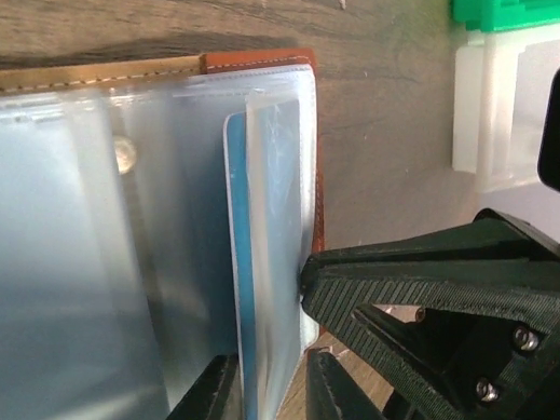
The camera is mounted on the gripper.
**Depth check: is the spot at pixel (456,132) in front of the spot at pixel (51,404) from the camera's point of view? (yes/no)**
No

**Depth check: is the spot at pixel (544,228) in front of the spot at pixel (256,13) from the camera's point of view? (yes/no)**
No

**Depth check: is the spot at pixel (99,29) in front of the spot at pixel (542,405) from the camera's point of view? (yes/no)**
Yes

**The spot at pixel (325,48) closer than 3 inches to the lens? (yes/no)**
No

